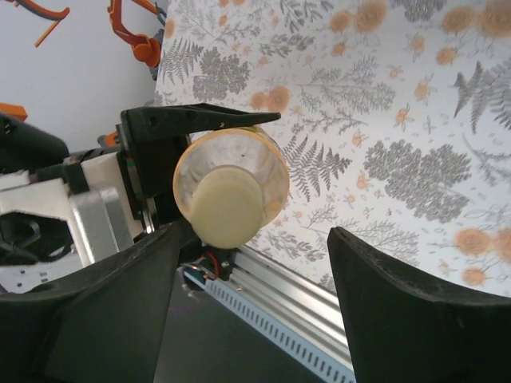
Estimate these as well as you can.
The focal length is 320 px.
<question>Can you tell how far the pale yellow bottle cap @ (226, 209) is from the camera? Use a full sentence.</question>
<answer>The camera's distance to the pale yellow bottle cap @ (226, 209) comes out to 0.124 m.</answer>
<question>What's the pale yellow bottle cap @ (226, 209)'s width? Use a full sentence.</question>
<answer>To fit around the pale yellow bottle cap @ (226, 209), the fingers should spread 0.029 m.</answer>
